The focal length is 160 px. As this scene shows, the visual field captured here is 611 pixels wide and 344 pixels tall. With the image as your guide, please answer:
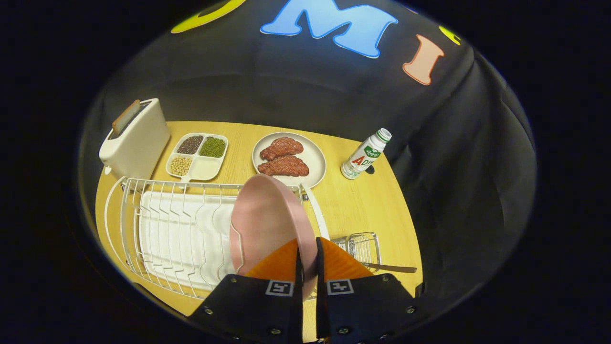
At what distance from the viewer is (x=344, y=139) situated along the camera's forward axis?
1.962 ft

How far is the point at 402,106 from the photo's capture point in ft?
1.580

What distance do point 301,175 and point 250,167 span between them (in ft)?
0.457

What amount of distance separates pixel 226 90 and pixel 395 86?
548mm

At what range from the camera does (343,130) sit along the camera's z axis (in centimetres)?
58.9

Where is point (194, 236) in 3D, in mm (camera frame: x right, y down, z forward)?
(-245, 141, 239)

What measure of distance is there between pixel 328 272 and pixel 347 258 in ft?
0.075

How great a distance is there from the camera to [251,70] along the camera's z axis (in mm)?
303

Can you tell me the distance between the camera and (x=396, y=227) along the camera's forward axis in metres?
0.417

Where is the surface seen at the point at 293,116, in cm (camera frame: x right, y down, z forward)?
(-5.8, -23.9, 49.2)

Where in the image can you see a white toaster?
[136, 141]

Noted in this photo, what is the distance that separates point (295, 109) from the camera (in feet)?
1.524

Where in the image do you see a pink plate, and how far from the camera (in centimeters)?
[267,220], 20.4 centimeters

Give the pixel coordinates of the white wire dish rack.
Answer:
(167,224)

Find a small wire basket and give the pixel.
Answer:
(363, 246)

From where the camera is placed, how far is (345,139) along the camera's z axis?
0.602 meters

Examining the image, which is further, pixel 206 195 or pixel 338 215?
pixel 338 215

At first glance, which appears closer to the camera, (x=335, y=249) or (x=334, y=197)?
(x=335, y=249)

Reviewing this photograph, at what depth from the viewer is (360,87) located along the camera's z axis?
405mm

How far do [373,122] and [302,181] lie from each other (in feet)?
1.352

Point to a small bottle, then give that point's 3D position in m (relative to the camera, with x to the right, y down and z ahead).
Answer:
(365, 155), at (0.138, -0.066, 0.376)

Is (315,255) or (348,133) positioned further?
(348,133)
